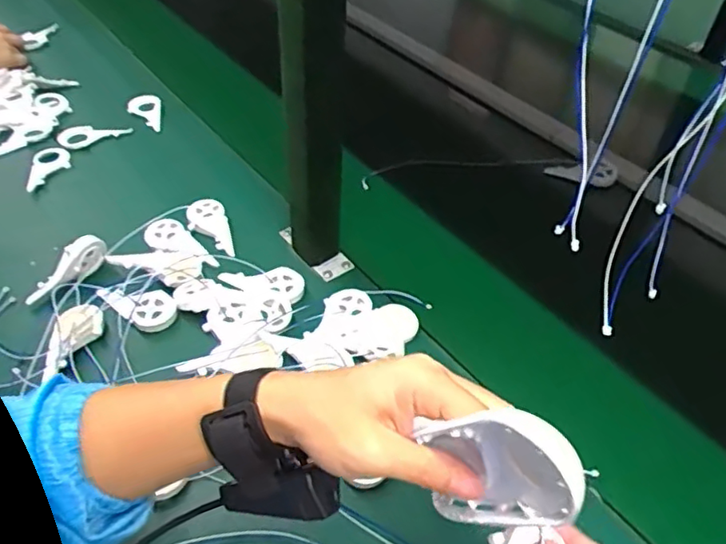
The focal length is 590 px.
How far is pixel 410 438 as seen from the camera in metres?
0.299

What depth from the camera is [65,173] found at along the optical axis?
2.570 feet

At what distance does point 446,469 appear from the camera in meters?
0.285

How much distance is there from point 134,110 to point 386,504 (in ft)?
2.269

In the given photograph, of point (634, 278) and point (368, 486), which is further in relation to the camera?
point (634, 278)

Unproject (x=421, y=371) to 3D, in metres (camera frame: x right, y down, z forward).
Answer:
(0.030, 0.050, 0.301)

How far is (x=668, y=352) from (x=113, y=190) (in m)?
0.908

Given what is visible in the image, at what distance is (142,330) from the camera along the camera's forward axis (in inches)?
23.36

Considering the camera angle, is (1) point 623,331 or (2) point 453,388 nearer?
(2) point 453,388

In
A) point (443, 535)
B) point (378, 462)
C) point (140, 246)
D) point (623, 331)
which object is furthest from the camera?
point (623, 331)

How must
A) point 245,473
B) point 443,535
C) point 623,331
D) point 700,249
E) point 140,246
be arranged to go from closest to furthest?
1. point 245,473
2. point 443,535
3. point 140,246
4. point 700,249
5. point 623,331

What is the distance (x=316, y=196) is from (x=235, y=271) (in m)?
0.122

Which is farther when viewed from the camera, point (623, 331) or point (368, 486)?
point (623, 331)

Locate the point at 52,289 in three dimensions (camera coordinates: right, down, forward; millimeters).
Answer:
(-320, 18, 612)

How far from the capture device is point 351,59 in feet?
3.524

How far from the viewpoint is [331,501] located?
342 mm

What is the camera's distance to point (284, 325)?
599 mm

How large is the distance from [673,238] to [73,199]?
2.858 ft

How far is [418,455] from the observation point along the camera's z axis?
0.950ft

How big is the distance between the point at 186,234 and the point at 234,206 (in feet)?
0.343

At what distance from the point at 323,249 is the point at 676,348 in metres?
0.674

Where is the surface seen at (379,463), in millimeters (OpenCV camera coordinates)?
(8, 94, 291)

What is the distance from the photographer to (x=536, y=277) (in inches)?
40.83
